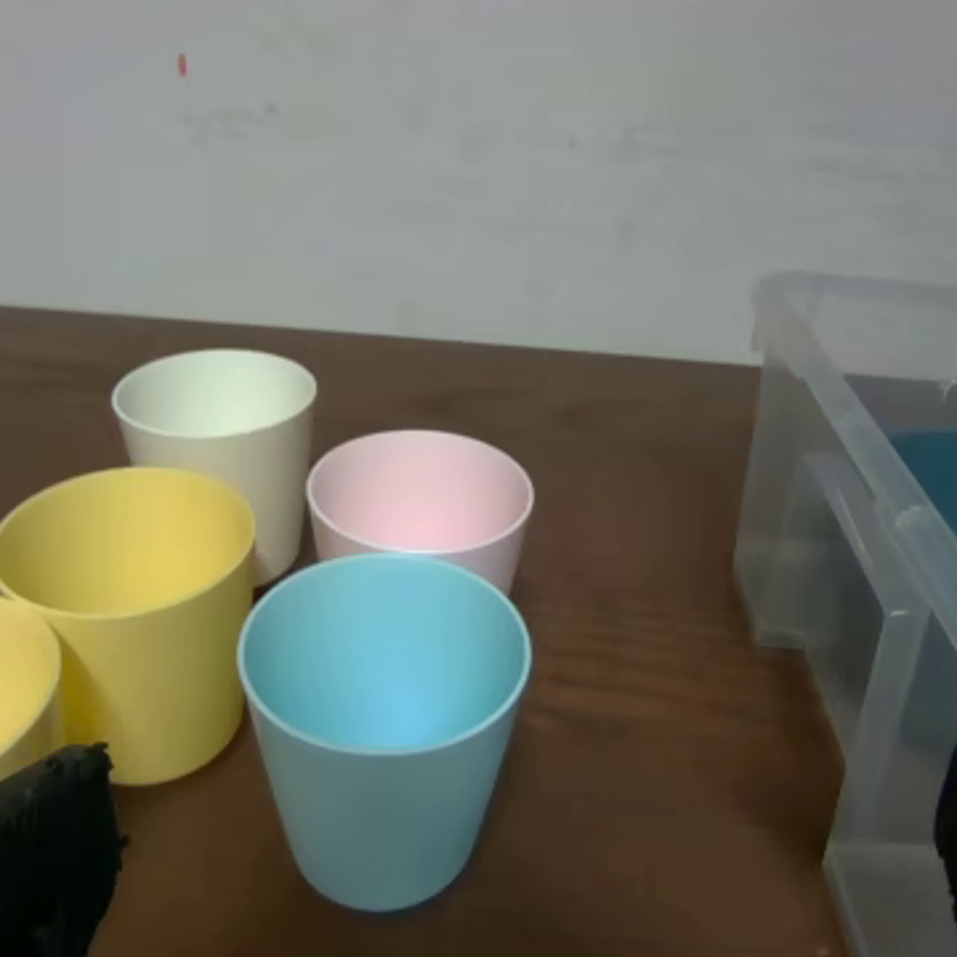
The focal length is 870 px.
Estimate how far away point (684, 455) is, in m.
0.499
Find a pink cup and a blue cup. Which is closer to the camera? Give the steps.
Pink cup: at (418, 493), depth: about 36.9 cm
Blue cup: at (384, 641), depth: about 27.8 cm
Compare the depths: 27.8 < 36.9
Closer to the camera: blue cup
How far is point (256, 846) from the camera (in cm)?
26.7
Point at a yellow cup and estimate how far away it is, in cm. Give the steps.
Location: (118, 548)
Opposite edges: (88, 473), (220, 751)
Apparent size = sqrt((220 - 88)^2 + (751 - 473)^2) = 308 px
True size: about 10.8 cm
Distance = focal length * true size / apparent size = 870 * 10.8 / 308 = 30.5 cm
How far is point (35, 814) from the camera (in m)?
0.080
